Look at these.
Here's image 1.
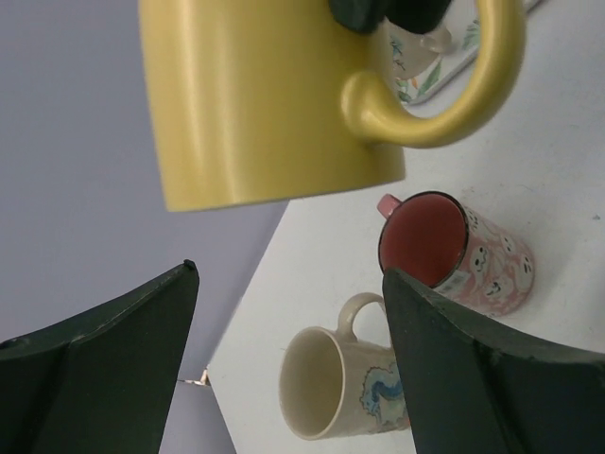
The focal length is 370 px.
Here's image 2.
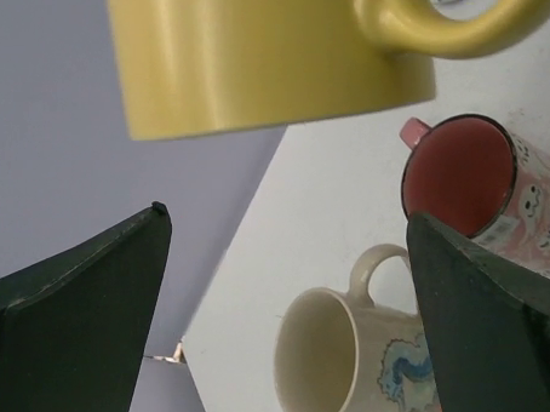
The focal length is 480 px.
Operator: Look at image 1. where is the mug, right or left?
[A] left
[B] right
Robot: [B]
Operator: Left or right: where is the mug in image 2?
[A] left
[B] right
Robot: [B]
